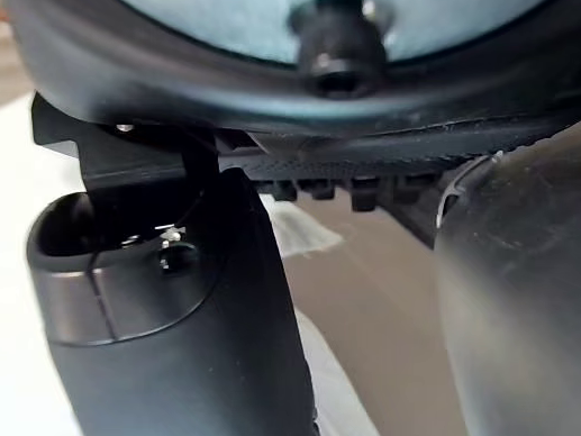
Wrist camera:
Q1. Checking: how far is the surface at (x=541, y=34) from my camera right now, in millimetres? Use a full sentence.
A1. From the viewpoint of this photo, the surface at (x=541, y=34) is 46 millimetres away.

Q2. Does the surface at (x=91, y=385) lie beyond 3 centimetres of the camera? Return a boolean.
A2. True

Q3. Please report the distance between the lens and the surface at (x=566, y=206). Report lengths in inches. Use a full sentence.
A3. Relative to the camera, the surface at (x=566, y=206) sits at a depth of 3.4 inches.

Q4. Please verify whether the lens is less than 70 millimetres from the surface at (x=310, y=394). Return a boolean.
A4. False

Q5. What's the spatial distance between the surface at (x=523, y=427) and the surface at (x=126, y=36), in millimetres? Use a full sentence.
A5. In the real scene, the surface at (x=523, y=427) and the surface at (x=126, y=36) are separated by 134 millimetres, point to point.

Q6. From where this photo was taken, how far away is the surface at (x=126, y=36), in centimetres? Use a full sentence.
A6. The distance between the lens and the surface at (x=126, y=36) is 4.8 centimetres.

